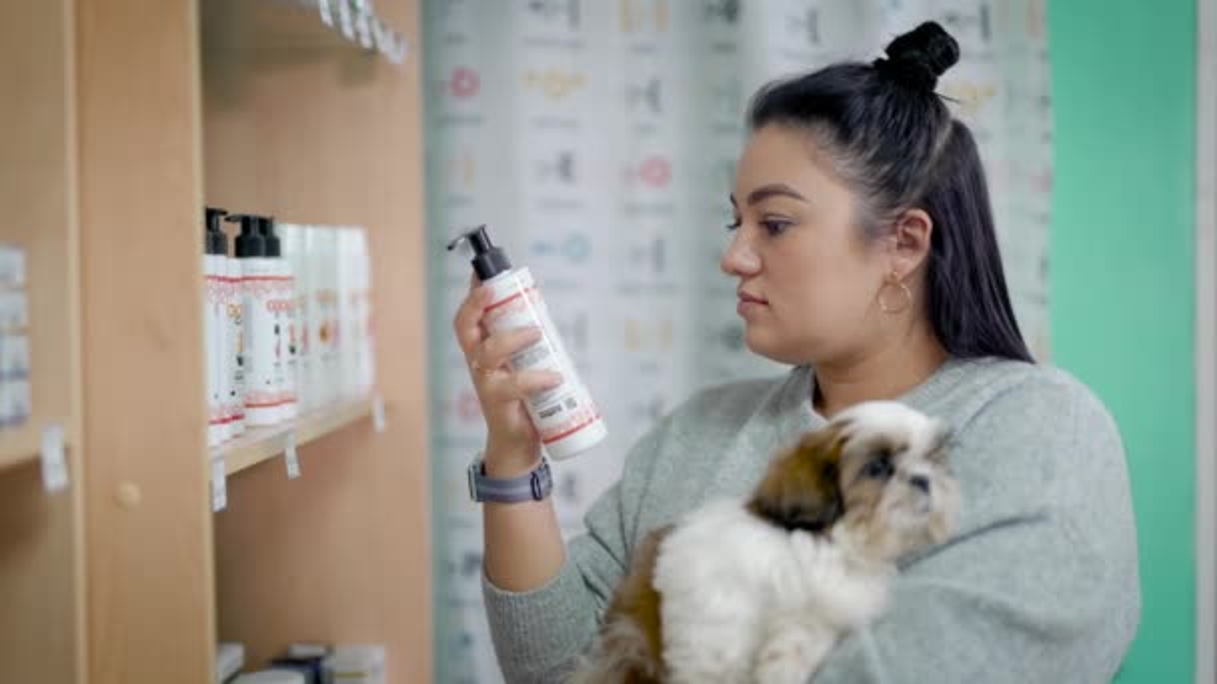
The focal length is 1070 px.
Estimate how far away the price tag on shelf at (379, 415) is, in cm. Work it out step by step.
Edge pixels: (377, 394), (380, 432)
True span ≈ 6.6 cm
Apparent span = √((380 − 377)² + (432 − 394)²) = 38 px
Depth = focal length × true span / apparent span = 1070 × 6.6 / 38 = 185.8 cm
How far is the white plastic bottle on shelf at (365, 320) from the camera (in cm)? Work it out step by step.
Edge pixels: (359, 227), (366, 392)
True span ≈ 28.5 cm
Apparent span = √((366 − 359)² + (392 − 227)²) = 165 px
Depth = focal length × true span / apparent span = 1070 × 28.5 / 165 = 184.8 cm
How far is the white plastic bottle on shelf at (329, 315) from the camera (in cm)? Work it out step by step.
Edge pixels: (325, 225), (330, 403)
True span ≈ 28.2 cm
Apparent span = √((330 − 325)² + (403 − 225)²) = 178 px
Depth = focal length × true span / apparent span = 1070 × 28.2 / 178 = 169.5 cm
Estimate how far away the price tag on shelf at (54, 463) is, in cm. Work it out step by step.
Edge pixels: (50, 425), (57, 493)
True span ≈ 6.3 cm
Apparent span = √((57 − 50)² + (493 − 425)²) = 68 px
Depth = focal length × true span / apparent span = 1070 × 6.3 / 68 = 99.1 cm
